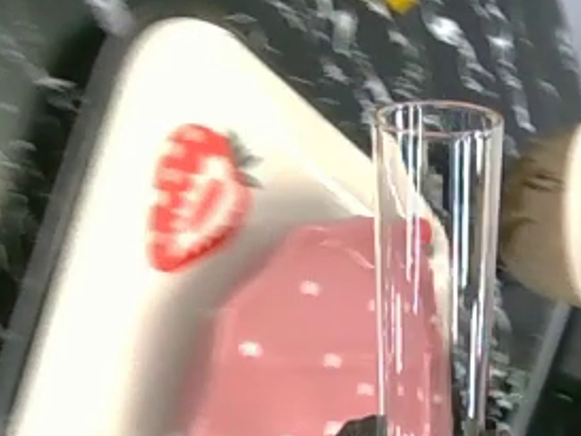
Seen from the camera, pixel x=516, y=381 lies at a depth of 55 centimetres.
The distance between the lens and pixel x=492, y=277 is 13 centimetres.
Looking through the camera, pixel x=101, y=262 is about 28 centimetres away.
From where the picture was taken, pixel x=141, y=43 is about 29 centimetres away.
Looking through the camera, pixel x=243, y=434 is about 32 centimetres away.
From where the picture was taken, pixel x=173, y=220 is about 31 centimetres away.
